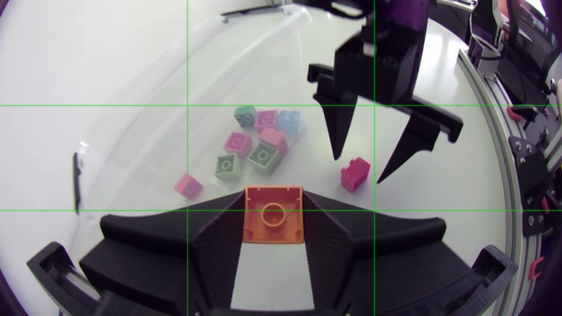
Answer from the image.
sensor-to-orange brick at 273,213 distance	0.100m
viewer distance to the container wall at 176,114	0.108m
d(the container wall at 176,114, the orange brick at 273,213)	0.080m
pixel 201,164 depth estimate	0.147m
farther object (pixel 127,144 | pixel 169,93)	Pixel 127,144
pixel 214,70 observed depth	0.301m
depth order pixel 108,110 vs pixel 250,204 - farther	Pixel 108,110
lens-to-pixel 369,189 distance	0.222m
